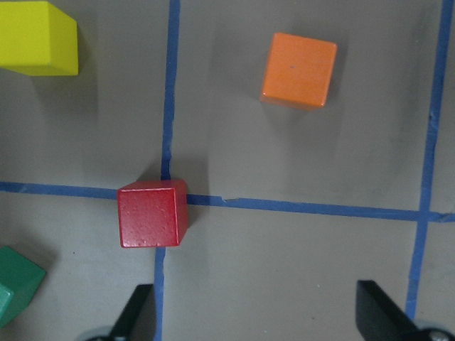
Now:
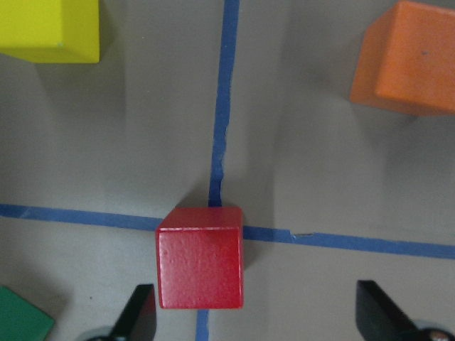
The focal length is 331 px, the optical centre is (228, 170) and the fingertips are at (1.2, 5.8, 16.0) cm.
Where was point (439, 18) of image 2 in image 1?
[300, 43]
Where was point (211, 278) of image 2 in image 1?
[156, 224]
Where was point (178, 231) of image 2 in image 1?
[133, 191]
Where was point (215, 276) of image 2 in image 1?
[159, 222]
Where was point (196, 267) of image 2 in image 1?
[146, 217]
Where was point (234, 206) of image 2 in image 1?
[179, 179]
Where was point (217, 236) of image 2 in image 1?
[159, 194]
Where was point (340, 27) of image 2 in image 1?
[250, 48]
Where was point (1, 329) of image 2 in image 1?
[6, 274]
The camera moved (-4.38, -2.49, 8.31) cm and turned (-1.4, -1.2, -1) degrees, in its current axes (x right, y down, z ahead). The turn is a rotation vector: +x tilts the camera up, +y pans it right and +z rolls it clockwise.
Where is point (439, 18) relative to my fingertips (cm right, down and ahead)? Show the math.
Match in image 1: (300, 43)
Lens distortion: small
Corrected for the turn = (300, 43) rotated by (1.4, 1.2, 1) degrees = (310, 34)
Parallax in x = 310 - 439 = -129 px
Pixels from centre = 310 - 228 = 82 px
Depth = (focal length * move right - pixels from centre * move ahead) / parallax = (331 * (-4.38) - 82 * 8.31) / (-129) = (-1449.78 - 681.42) / (-129) = -2131.2 / (-129) = 16.5 cm
Right of the camera = (x - centre x) * depth / focal length = (439 - 228) * 16.5 / 331 = 10.5 cm
Down from the camera = (y - centre y) * depth / focal length = (18 - 170) * 16.5 / 331 = -7.6 cm
Offset = (right, down, depth) - fingertips = (10.5, -7.6, 16.5) - (1.2, 5.8, 16.0) = (9.3, -13.4, 0.5) cm
Between the fingers? no
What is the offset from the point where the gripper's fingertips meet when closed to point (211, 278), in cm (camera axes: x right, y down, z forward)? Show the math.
Match in image 1: (156, 224)
Lens distortion: small
Corrected for the turn = (156, 224) rotated by (1.4, 1.2, 1) degrees = (163, 214)
Parallax in y = 214 - 278 = -64 px
Pixels from centre = 214 - 170 = 44 px
Depth = (focal length * move down - pixels from centre * move ahead) / parallax = (331 * (-2.49) - 44 * 8.31) / (-64) = (-824.19 - 365.64) / (-64) = -1189.83 / (-64) = 18.6 cm
Right of the camera = (x - centre x) * depth / focal length = (211 - 228) * 18.6 / 331 = -1.0 cm
Down from the camera = (y - centre y) * depth / focal length = (278 - 170) * 18.6 / 331 = 6.1 cm
Offset = (right, down, depth) - fingertips = (-1.0, 6.1, 18.6) - (1.2, 5.8, 16.0) = (-2.2, 0.3, 2.6) cm
Between the fingers? no
